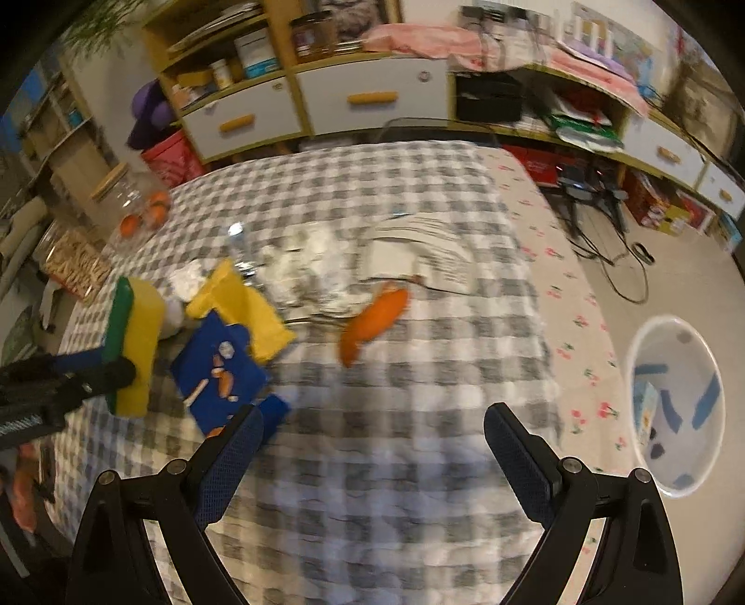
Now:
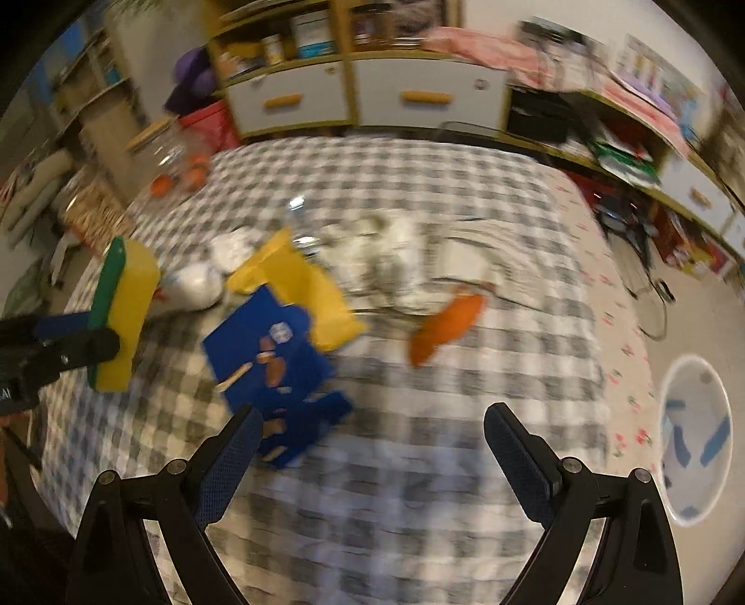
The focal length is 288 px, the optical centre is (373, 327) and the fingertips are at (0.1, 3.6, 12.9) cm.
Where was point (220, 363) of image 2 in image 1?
[184, 382]
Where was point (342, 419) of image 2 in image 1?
[283, 419]
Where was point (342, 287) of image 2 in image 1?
[279, 301]
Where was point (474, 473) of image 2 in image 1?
[411, 461]
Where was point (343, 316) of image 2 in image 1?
[276, 328]
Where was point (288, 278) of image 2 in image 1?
[232, 300]
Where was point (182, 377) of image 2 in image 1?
[159, 398]
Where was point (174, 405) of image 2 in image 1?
[155, 424]
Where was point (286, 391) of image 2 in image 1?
[234, 399]
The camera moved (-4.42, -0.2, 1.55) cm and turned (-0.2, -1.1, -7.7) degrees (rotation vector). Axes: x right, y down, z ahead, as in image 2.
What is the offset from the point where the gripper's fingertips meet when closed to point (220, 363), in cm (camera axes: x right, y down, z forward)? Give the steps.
Match in image 1: (184, 382)
Lens distortion: too large to triangulate
Estimated depth: about 17.1 cm
Right of the camera: about -10.2 cm
Down from the camera: about 2.4 cm
Offset = (right, down, depth) - fingertips = (-10.2, 2.4, 17.1) - (0.1, 3.6, 12.9) = (-10.3, -1.2, 4.2) cm
If I closed now, would that point be between the fingertips? no
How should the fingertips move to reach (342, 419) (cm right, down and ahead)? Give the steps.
Match in image 1: (283, 419)
Lens distortion: too large to triangulate
Estimated depth: about 15.7 cm
Right of the camera: about -1.8 cm
Down from the camera: about 5.2 cm
Offset = (right, down, depth) - fingertips = (-1.8, 5.2, 15.7) - (0.1, 3.6, 12.9) = (-1.9, 1.6, 2.8) cm
If I closed now, would that point be between the fingertips? no
